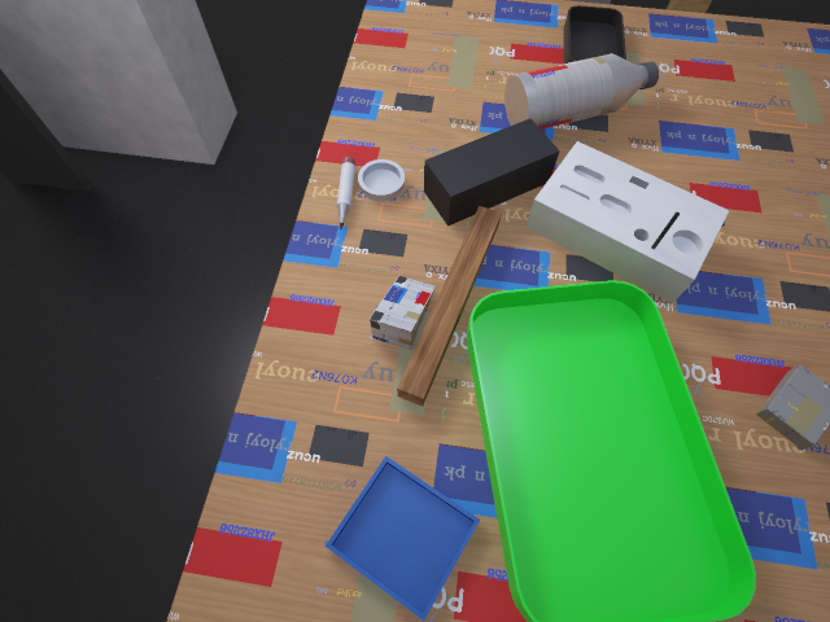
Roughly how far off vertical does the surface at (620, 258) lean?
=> Around 0 degrees
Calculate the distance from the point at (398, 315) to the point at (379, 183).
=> Around 8 inches
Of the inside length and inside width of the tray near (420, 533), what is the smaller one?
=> Around 3 inches
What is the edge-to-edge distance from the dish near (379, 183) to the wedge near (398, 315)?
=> Around 4 inches
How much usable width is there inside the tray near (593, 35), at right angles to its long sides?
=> Around 3 inches
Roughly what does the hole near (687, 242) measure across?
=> Around 1 inch
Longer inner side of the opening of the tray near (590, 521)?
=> Around 11 inches
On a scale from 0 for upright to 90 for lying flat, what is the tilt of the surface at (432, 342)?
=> Around 90 degrees
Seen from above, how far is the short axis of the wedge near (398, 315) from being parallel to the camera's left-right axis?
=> Around 19 degrees
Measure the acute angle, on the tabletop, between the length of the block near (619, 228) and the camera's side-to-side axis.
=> Around 34 degrees
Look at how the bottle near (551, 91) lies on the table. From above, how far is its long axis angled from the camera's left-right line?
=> Around 18 degrees
